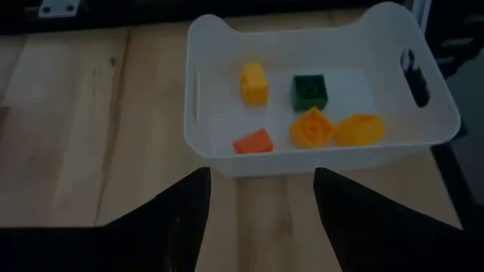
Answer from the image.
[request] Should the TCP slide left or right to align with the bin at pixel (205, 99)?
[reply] left
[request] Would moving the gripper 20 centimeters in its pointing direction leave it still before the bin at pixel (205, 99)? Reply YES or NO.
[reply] NO
